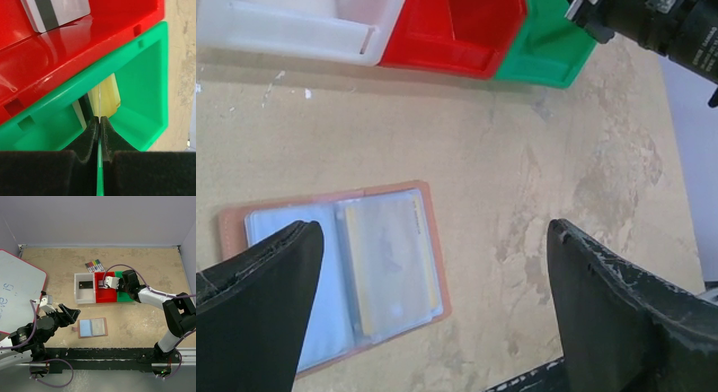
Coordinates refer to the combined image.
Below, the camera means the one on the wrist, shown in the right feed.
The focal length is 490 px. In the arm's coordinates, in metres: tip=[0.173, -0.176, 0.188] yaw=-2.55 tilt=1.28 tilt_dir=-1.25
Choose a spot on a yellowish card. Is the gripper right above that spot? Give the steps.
Yellowish card: at (392, 252)
Where the gripper would land: (228, 272)
Offset right in the image ≈ 0.102 m
Offset up in the image ≈ 0.019 m
Image right, in the arm's axes = (cos(yaw), sin(yaw)) = (cos(-2.55), sin(-2.55)) = (-0.830, -0.558)
Image up, in the arm's axes = (-sin(yaw), cos(yaw)) = (0.558, -0.830)
Move = offset right × image right + offset up × image up = 0.102 × (-0.830, -0.558) + 0.019 × (0.558, -0.830) = (-0.074, -0.073) m
New position = tip + move = (0.173, -0.176) + (-0.074, -0.073) = (0.099, -0.249) m
Length of the move = √((-0.074)² + (-0.073)²) = 0.104 m
Lined up (within 0.02 m)? 0.104 ≥ 0.02, so no
